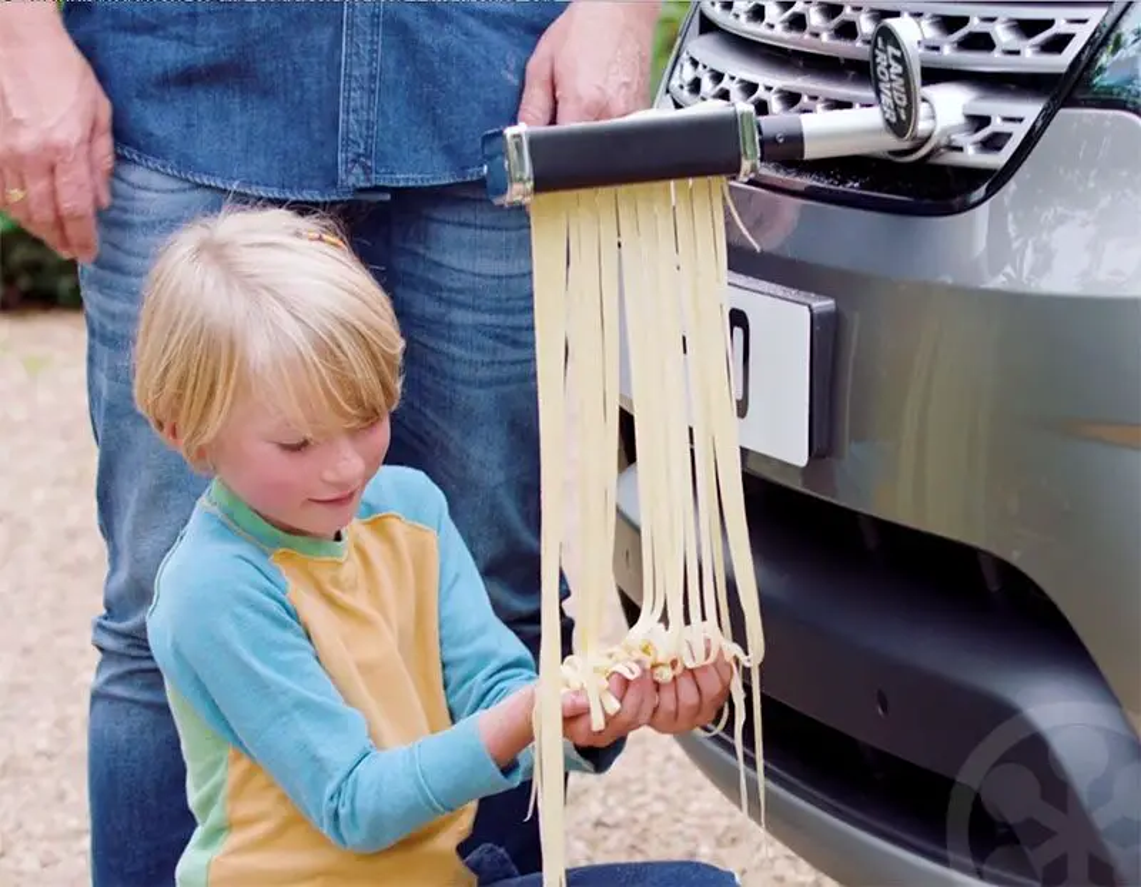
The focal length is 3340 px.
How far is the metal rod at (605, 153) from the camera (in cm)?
190.4
